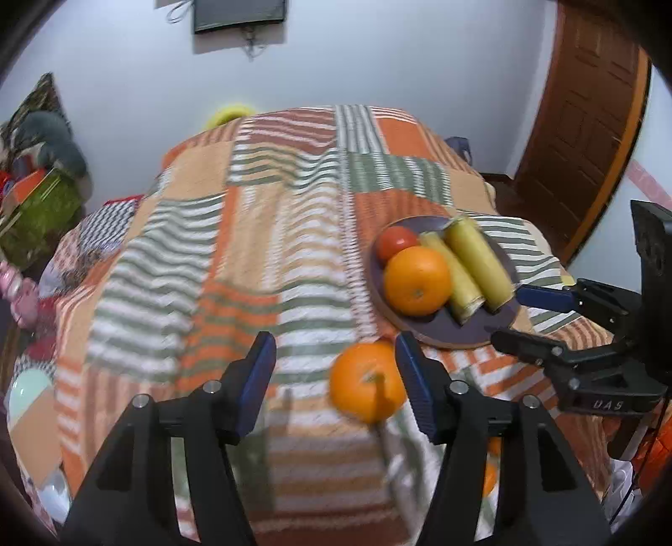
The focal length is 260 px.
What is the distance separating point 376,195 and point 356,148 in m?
0.16

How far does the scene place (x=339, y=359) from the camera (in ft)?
0.60

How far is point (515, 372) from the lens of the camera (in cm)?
19.9

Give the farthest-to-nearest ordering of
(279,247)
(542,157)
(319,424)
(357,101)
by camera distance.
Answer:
(542,157), (357,101), (279,247), (319,424)

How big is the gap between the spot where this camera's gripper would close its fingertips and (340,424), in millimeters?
99

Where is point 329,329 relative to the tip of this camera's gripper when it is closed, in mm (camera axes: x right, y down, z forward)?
(-7, 19, 103)

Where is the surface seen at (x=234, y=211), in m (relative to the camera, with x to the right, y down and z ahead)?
(-0.148, -0.085, 0.345)

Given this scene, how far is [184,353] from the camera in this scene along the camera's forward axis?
20.4cm

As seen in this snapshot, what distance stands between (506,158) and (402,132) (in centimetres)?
185.5

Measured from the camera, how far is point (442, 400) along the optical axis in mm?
72

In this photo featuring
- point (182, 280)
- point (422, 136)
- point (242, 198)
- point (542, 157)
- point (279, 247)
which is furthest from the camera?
point (542, 157)

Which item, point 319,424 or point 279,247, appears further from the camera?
point 279,247

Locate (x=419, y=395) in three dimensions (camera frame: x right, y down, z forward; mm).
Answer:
(30, 45, 82)

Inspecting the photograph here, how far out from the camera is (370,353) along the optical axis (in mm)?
179

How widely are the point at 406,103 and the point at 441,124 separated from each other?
0.31 m

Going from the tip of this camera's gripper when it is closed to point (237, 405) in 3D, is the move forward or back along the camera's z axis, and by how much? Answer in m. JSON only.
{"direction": "back", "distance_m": 0.060}

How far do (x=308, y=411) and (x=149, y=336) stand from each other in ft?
0.56

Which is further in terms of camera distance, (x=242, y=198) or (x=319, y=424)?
(x=242, y=198)

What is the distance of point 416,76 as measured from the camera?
3.511 feet

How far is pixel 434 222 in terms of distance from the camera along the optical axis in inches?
13.18

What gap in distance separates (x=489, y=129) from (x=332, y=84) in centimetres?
121.5

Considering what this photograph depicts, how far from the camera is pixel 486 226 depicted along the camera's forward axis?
0.36 metres

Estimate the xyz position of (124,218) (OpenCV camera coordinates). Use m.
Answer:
(-0.578, -0.144, 0.516)

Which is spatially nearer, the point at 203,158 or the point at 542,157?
the point at 203,158

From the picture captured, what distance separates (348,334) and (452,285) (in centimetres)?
11.0

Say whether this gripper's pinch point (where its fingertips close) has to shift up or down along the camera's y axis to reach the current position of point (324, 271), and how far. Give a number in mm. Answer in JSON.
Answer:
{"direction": "up", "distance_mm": 35}

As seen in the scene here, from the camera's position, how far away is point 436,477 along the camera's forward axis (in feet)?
0.46
